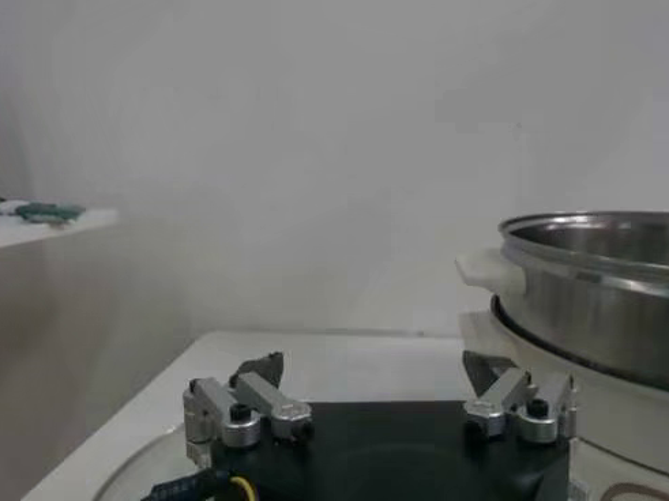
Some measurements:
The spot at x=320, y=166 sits 68.4cm from the camera.
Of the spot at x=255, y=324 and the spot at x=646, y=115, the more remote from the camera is the spot at x=255, y=324.
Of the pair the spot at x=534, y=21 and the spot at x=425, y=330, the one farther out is the spot at x=425, y=330.
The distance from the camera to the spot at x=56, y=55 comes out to 70.7cm.
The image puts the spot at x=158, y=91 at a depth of 69.6cm.
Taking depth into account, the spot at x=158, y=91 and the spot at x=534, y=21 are 55.6cm apart.
